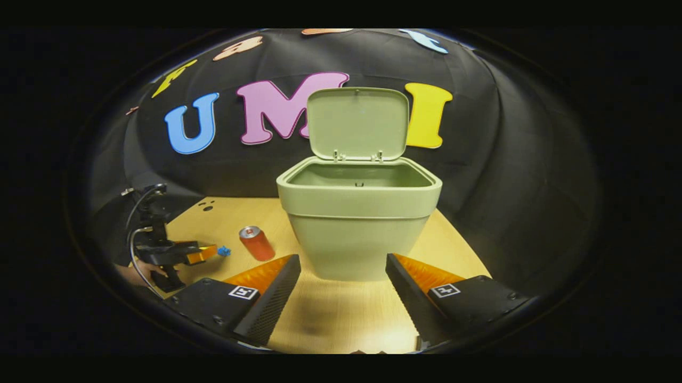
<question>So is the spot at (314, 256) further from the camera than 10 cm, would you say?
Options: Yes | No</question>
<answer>Yes</answer>
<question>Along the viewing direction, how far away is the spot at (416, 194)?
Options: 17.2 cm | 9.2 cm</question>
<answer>17.2 cm</answer>
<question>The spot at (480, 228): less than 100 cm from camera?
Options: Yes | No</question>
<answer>Yes</answer>
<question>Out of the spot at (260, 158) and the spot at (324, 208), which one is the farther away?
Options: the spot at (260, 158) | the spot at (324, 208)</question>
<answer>the spot at (260, 158)</answer>
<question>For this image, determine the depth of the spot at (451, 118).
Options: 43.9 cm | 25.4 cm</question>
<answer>43.9 cm</answer>
